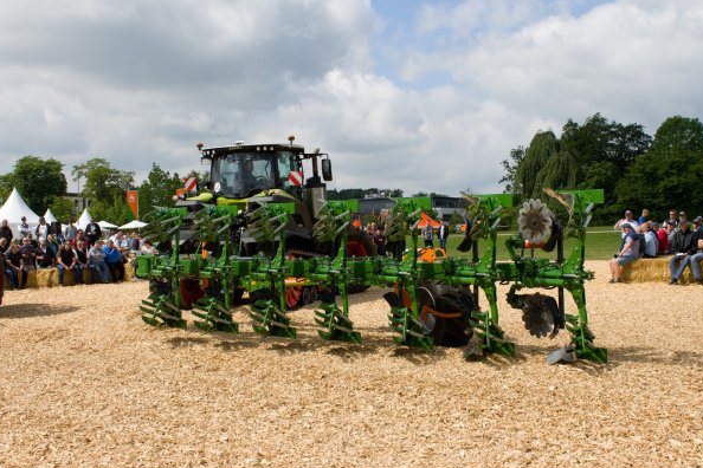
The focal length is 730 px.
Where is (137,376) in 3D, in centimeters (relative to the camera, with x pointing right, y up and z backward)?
(-187, -125, -642)

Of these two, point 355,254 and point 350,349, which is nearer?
point 350,349

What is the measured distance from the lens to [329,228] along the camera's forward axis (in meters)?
7.75

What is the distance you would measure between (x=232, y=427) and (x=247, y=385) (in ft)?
3.58

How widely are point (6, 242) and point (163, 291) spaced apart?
839cm

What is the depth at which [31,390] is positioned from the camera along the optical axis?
235 inches

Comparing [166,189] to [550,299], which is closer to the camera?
[550,299]

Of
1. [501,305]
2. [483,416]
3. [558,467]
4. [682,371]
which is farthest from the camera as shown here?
[501,305]

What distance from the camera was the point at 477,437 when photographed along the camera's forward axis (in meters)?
4.58

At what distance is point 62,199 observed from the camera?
61381 millimetres

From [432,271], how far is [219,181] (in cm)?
563

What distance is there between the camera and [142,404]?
18.0 feet

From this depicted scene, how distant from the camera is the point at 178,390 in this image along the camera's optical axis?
19.4 feet

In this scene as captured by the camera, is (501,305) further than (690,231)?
No

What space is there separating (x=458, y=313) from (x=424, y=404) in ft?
6.64

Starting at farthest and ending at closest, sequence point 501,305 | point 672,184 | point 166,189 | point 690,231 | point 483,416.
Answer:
point 672,184, point 166,189, point 690,231, point 501,305, point 483,416

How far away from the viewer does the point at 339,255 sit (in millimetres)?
7762

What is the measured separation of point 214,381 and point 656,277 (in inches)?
394

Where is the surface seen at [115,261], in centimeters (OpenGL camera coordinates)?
(-535, -63, -1661)

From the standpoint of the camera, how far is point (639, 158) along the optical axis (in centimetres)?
5172

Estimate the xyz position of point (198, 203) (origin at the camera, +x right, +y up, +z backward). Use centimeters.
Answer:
(-232, 46, -1108)

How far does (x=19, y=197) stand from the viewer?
91.1 ft

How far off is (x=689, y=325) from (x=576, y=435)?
15.8ft
